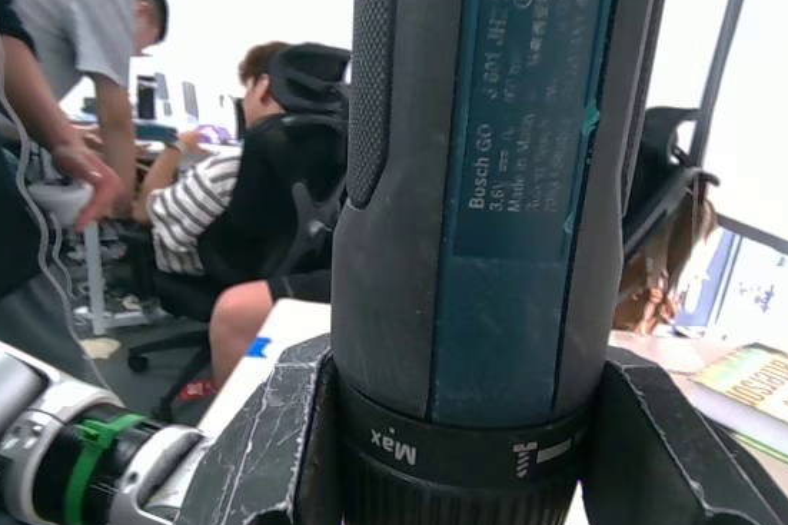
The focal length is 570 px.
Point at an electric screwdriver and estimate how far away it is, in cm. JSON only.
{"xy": [478, 248], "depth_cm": 6.1}
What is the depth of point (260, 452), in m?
0.06
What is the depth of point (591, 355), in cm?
7.1
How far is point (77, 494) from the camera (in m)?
0.23
